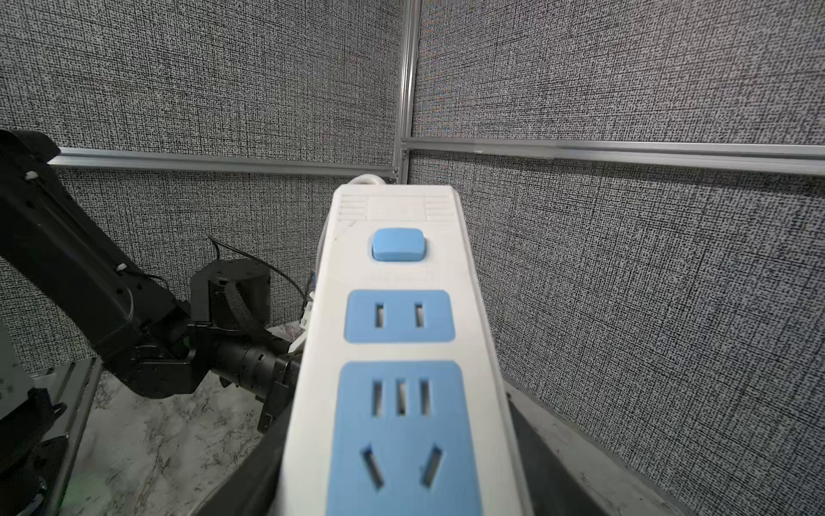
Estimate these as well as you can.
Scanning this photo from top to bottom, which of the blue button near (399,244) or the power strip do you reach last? The power strip.
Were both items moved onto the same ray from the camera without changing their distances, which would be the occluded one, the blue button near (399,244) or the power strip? The blue button.
